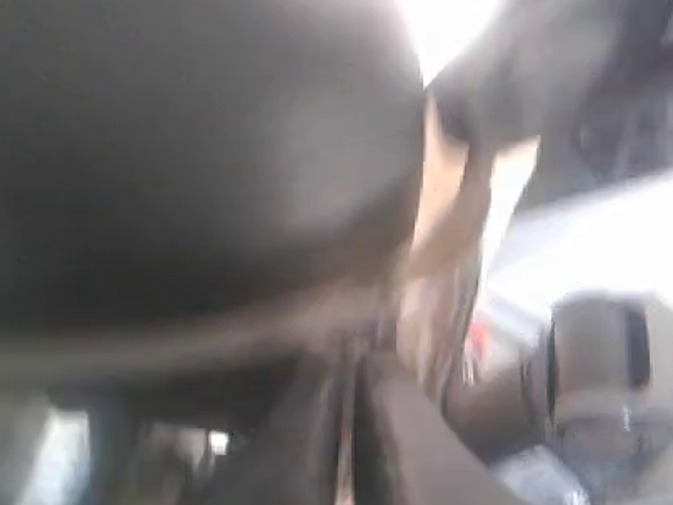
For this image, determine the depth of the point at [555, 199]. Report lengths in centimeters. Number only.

128.8

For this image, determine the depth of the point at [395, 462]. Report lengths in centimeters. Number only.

8.5

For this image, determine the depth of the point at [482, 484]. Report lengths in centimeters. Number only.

8.1

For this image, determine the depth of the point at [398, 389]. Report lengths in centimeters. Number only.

10.2

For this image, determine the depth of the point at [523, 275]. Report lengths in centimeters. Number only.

136.2

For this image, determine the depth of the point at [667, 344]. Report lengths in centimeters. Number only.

50.7

